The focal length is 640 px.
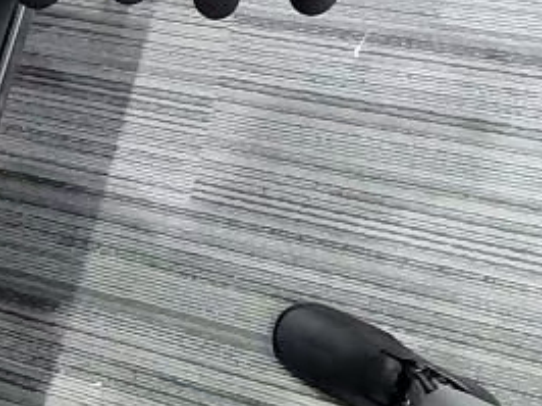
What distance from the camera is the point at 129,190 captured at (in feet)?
1.944

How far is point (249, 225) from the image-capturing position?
23.02 inches

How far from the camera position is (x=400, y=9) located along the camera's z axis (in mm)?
618

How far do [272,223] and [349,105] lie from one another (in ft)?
0.426

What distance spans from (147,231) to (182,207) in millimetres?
39

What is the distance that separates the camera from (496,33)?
613 millimetres

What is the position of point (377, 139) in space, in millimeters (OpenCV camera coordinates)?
(93, -57, 597)

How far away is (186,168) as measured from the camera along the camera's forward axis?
1.953 feet

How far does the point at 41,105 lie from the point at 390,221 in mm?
346

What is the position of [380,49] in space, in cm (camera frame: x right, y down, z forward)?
(9.9, -14.2, 61.2)

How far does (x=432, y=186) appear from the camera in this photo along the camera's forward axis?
59.0 cm

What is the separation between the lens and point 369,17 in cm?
61.8

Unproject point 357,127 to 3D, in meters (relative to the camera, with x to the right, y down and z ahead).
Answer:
(0.076, -0.069, 0.599)

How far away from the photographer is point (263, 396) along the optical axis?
560mm

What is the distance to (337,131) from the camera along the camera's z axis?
1.964 feet

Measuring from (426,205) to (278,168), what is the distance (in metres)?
0.130

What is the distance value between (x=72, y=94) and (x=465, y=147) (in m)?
0.366

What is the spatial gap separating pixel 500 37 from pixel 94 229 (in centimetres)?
40.6
